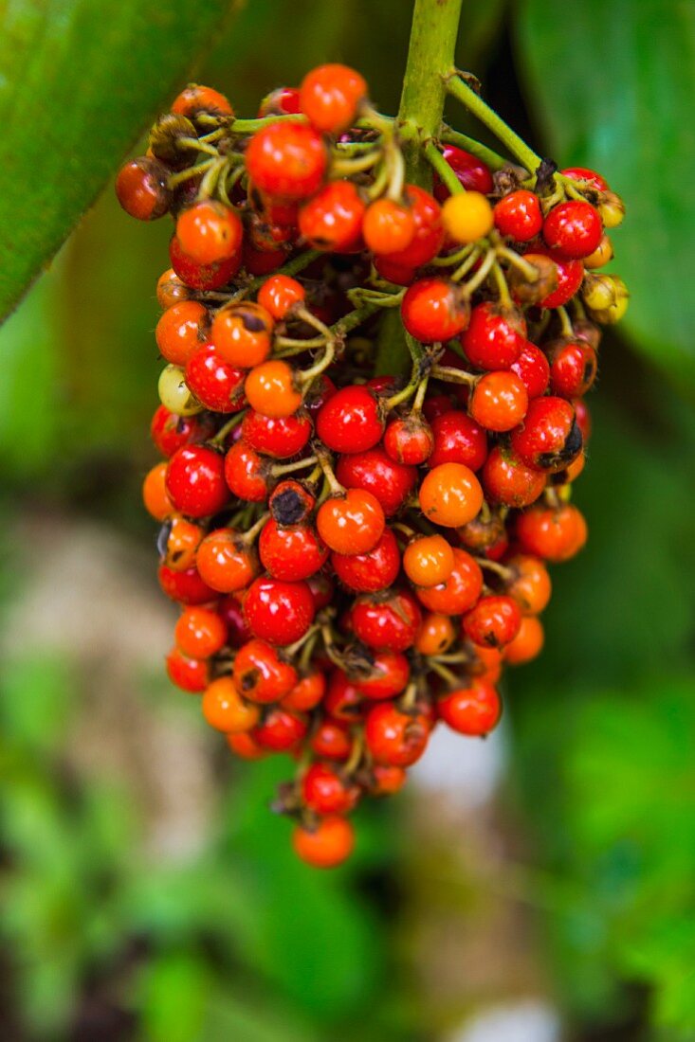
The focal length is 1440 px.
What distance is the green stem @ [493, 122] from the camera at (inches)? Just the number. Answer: 5.9
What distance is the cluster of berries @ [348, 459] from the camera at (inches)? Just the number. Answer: 6.2
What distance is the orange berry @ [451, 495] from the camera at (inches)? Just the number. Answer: 6.0
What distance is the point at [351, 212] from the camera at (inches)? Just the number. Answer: 5.5
